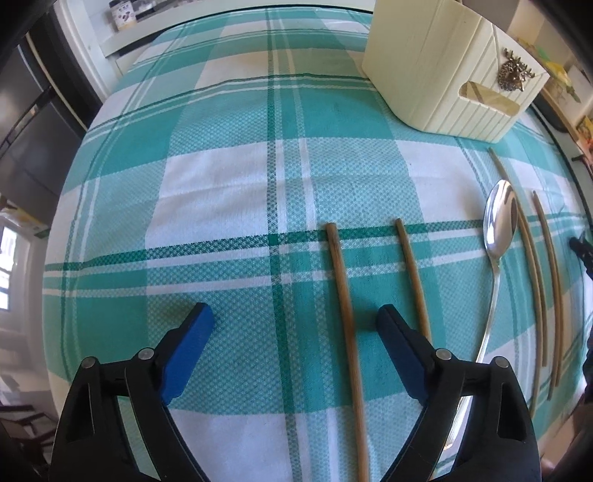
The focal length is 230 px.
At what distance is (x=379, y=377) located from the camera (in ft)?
0.339

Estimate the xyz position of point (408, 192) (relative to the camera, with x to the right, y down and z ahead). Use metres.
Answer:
(0.078, -0.036, 0.139)

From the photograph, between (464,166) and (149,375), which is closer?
(149,375)

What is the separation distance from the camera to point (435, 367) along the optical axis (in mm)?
61

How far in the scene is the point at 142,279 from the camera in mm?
118

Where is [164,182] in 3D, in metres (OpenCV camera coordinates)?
(-0.093, -0.045, 0.139)

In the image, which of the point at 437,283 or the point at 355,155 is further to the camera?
the point at 355,155

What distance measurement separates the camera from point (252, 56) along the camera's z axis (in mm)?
198

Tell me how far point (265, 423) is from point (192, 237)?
11.5cm

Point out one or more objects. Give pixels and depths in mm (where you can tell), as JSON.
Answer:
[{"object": "white ribbed utensil holder", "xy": [445, 74]}, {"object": "teal-and-white checked tablecloth", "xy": [222, 192], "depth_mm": 136}, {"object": "spoon", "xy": [499, 219]}]

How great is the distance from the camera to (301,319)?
0.113 meters

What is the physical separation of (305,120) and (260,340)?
155mm

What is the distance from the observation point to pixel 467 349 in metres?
0.105

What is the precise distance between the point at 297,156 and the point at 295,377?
0.134 metres

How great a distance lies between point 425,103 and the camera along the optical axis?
0.433ft

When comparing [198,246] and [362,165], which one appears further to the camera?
[362,165]

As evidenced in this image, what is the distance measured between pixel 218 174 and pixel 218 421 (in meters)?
0.152

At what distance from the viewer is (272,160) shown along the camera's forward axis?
144mm
